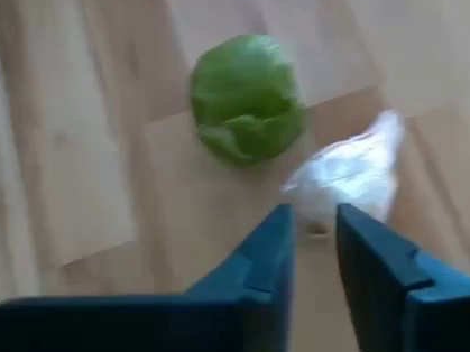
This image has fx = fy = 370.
Which way, left or right, should the view swing so the shot moves off the white garlic bulb @ (344, 176) and onto the green fruit @ (247, 98)?
Answer:
left
Suppose the white garlic bulb @ (344, 176) was accidentally set down in the green fruit @ (247, 98)'s spot. To return it, should it go left or right in this view?
Answer:
right
